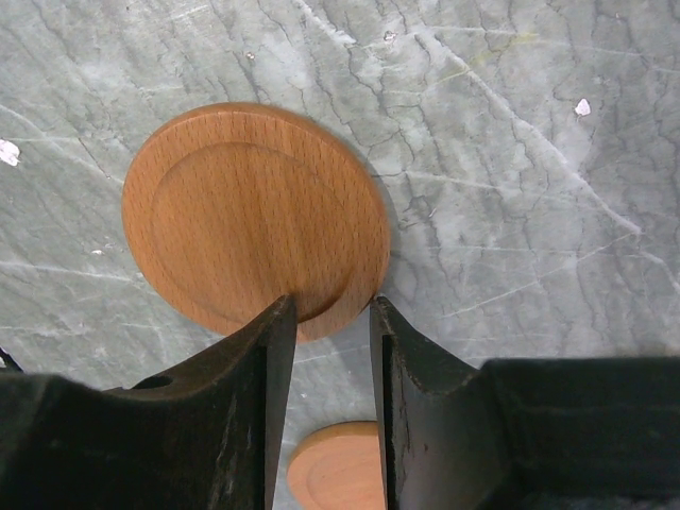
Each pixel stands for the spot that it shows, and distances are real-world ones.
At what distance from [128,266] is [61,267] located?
2.9 cm

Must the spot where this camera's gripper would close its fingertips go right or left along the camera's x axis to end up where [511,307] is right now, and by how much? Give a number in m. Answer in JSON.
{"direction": "right", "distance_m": 0.062}

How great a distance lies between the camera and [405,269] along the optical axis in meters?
0.147

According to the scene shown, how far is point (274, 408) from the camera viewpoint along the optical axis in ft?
0.379

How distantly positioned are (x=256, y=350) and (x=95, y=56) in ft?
0.322

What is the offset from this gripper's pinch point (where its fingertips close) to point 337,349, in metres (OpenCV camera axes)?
(-0.001, 0.023, 0.021)

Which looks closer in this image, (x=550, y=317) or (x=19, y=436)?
(x=19, y=436)

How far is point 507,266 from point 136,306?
144mm

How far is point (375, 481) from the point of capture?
0.208m

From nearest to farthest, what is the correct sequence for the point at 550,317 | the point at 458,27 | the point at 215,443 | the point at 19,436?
the point at 19,436, the point at 215,443, the point at 458,27, the point at 550,317

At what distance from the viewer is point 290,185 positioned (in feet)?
0.420

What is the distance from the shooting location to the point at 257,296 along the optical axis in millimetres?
152

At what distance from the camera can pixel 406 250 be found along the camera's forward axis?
0.469 ft

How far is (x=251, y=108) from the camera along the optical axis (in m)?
0.120

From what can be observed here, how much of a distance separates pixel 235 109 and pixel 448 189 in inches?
2.68

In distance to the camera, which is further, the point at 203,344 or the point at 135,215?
the point at 203,344

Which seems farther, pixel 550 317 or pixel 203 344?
pixel 203 344

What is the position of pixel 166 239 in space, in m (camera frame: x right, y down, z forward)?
(-0.062, -0.004, 0.143)

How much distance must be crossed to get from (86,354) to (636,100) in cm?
22.8

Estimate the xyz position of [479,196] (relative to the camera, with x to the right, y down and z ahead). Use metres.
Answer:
(0.041, -0.017, 0.130)

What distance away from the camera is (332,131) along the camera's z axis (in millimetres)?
125

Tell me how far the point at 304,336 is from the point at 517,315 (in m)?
0.079

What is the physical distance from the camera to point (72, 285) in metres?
0.167

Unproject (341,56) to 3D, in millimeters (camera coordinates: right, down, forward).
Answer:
(-2, -53, 114)

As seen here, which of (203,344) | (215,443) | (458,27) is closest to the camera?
(215,443)

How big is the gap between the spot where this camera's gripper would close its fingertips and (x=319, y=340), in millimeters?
28

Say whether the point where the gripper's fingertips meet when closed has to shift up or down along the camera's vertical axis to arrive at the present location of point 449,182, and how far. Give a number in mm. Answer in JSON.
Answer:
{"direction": "up", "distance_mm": 38}
